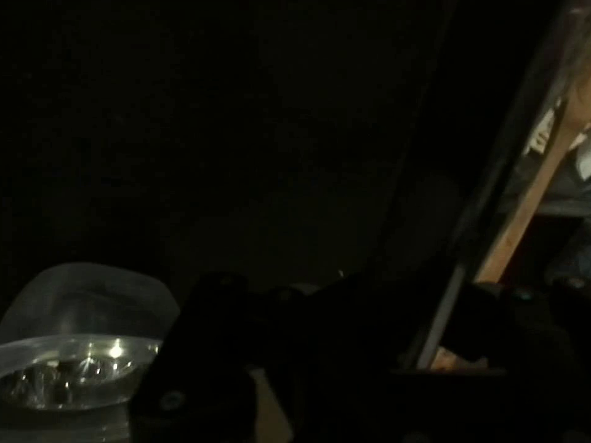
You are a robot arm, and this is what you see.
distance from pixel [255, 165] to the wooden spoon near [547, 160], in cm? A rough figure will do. 17
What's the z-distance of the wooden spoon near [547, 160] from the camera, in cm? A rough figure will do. 24
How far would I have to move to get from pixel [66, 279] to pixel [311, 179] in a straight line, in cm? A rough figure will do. 18
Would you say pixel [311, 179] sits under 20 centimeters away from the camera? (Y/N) N
